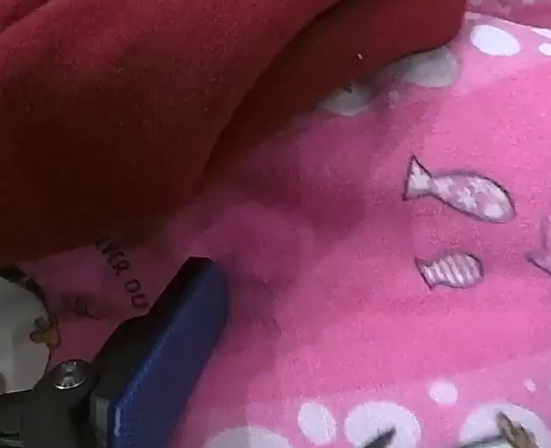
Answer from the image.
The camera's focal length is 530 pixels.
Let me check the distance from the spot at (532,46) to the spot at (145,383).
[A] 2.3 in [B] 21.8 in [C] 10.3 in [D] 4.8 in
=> D
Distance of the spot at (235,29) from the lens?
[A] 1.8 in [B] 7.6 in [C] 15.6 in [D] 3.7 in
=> D
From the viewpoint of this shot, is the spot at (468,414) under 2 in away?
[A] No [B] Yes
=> A
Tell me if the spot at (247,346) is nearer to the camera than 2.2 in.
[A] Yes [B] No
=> B
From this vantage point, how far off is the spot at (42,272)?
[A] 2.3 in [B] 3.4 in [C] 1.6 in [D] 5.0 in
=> D
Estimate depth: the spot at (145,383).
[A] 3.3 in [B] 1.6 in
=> A
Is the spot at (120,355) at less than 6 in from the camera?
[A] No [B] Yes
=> B
